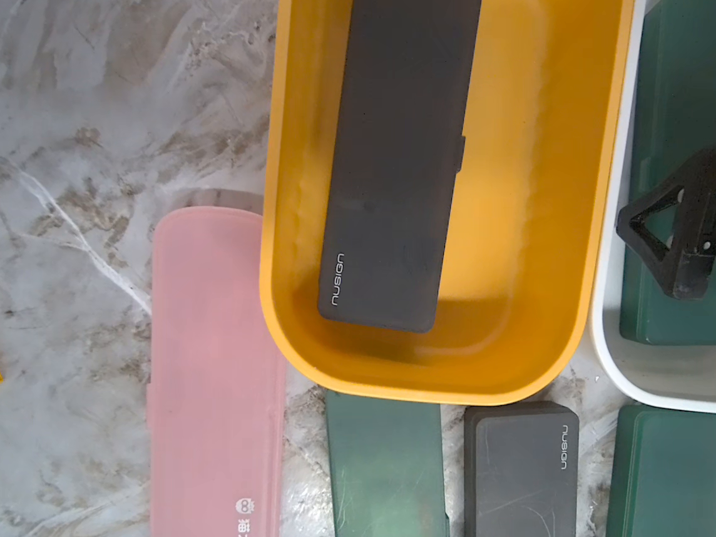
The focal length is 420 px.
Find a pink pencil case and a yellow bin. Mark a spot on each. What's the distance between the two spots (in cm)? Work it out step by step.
Pink pencil case: pixel (214, 393), depth ≈ 24.9 cm
Yellow bin: pixel (549, 67), depth ≈ 25.3 cm
Difference across the image ≈ 27.0 cm
Depth difference = 25.3 − 24.9 = 0.4 cm
Straight-line distance = √(difference across the image² + depth difference²) = √(27.0² + 0.4²) = 27.0 cm
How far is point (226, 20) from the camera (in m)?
0.240
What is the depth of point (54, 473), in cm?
25.4
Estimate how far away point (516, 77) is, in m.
0.259
